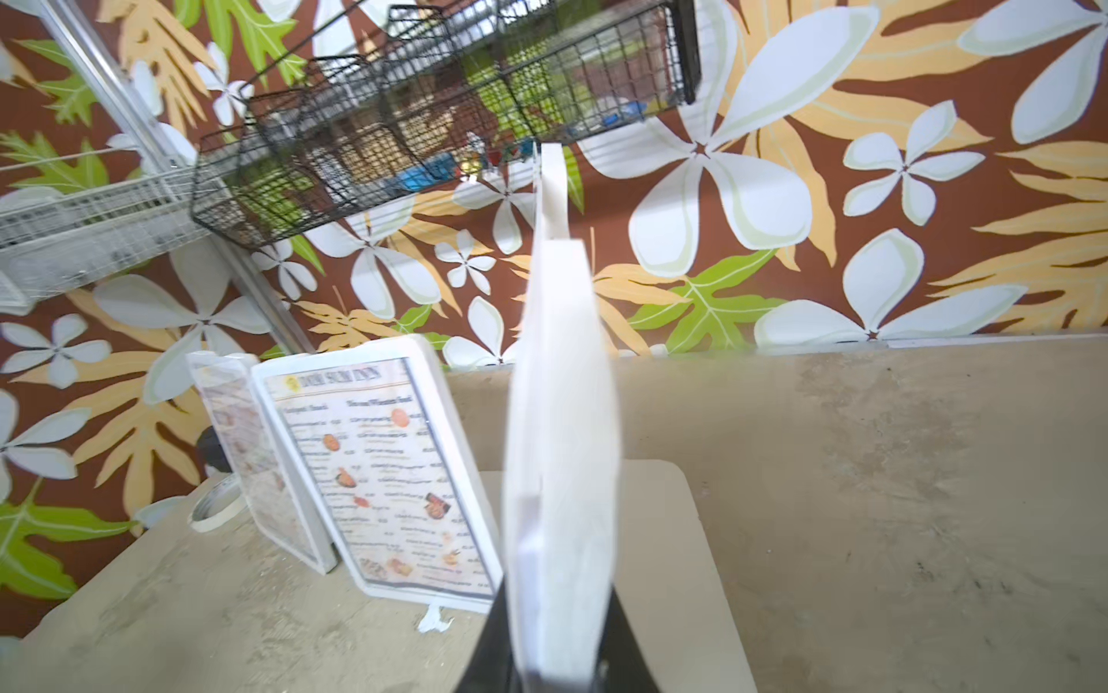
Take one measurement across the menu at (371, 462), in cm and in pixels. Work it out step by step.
Real size: about 18.9 cm
Endpoints: (334, 367), (420, 588)
Size in the image = sqrt((420 - 334)^2 + (588 - 367)^2) = 237 px
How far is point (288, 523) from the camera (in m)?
0.409
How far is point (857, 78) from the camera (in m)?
0.330
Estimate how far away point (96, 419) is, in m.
0.579
